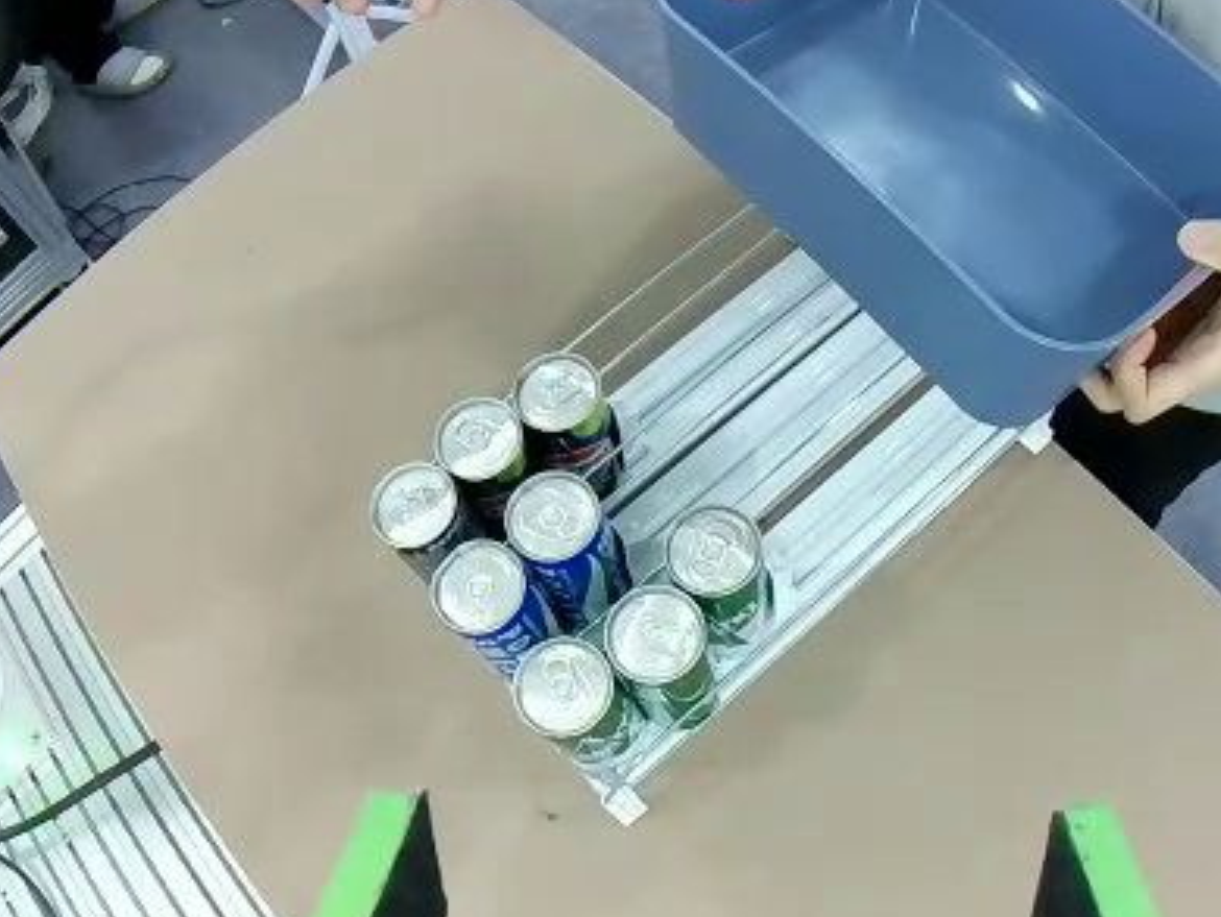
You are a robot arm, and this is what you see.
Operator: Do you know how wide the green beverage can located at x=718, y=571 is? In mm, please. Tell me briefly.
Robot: roughly 45 mm
